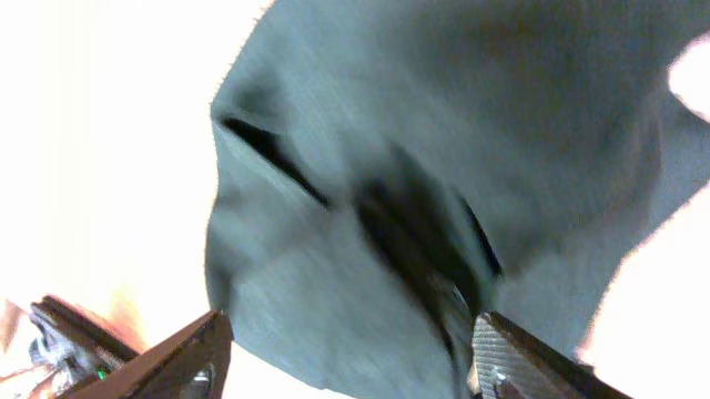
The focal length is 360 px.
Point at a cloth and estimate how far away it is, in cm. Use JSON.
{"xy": [437, 126], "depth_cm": 16.8}
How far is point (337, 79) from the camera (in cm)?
17.9
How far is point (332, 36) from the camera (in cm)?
17.3
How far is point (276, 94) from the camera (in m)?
0.196
